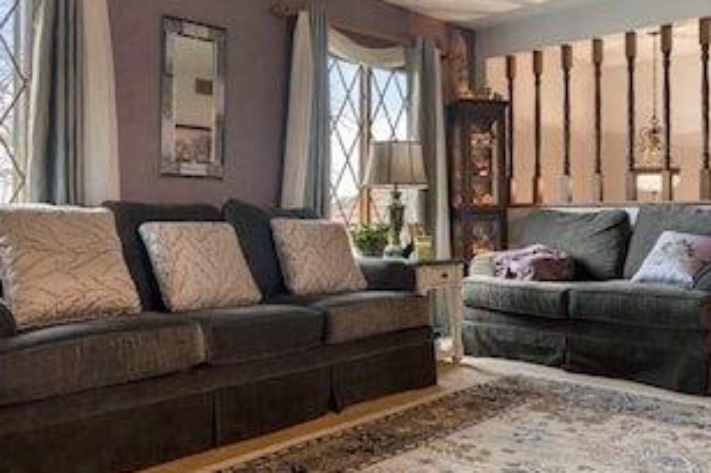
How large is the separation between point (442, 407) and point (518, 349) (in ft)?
3.66

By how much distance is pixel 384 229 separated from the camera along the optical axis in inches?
166

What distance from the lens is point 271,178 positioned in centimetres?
431

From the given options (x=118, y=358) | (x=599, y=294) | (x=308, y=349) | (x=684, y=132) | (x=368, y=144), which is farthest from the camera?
(x=684, y=132)

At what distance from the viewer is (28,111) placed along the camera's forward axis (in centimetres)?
334

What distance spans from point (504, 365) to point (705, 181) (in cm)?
179

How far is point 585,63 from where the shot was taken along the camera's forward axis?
6.72m

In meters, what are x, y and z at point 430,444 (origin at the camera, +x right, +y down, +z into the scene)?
(0.28, 0.75, 2.71)

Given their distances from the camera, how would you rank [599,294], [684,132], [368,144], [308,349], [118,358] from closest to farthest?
[118,358] → [308,349] → [599,294] → [368,144] → [684,132]

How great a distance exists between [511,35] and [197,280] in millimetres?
3434

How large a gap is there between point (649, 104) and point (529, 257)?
12.1 ft

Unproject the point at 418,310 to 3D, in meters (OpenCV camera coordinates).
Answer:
(0.31, 0.34, 3.43)

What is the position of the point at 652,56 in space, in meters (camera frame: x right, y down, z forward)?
(2.86, -1.73, 6.61)

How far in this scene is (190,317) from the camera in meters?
2.72

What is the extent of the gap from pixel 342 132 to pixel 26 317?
2.67 m

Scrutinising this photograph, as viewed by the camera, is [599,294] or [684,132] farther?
[684,132]

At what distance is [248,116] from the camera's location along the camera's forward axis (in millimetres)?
4174

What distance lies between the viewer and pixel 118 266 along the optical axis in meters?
2.91

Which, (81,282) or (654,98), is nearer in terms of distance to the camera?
(81,282)

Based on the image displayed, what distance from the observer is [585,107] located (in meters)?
6.98

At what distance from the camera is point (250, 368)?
2.81 metres

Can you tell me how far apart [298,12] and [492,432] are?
8.94 feet

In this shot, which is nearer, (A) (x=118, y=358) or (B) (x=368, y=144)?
(A) (x=118, y=358)
